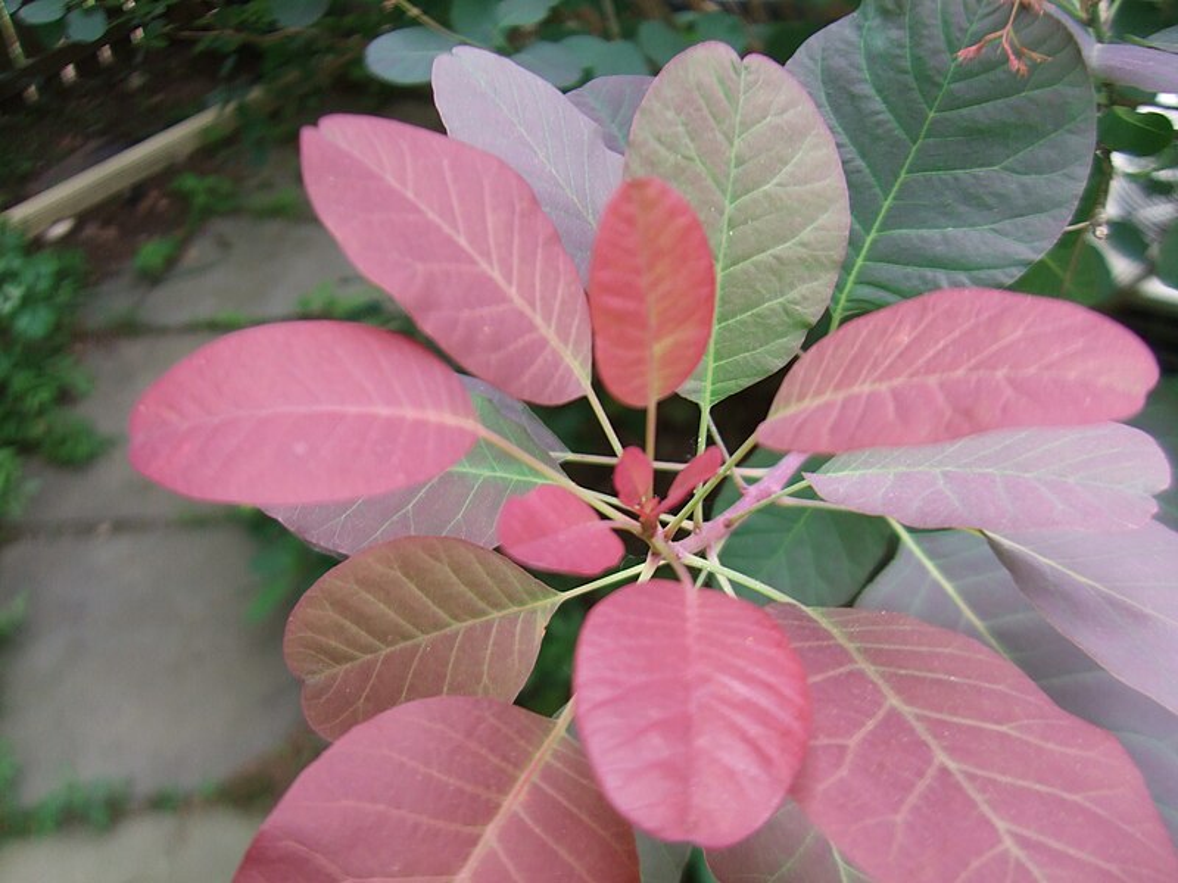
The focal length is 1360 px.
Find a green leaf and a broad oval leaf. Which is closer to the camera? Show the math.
Green leaf: pixel (747, 202), depth: about 25.5 cm
Broad oval leaf: pixel (957, 374), depth: about 20.5 cm
Depths: 20.5 < 25.5
Closer to the camera: broad oval leaf
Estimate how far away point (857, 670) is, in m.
0.24
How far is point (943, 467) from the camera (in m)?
0.26
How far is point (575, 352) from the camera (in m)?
0.24
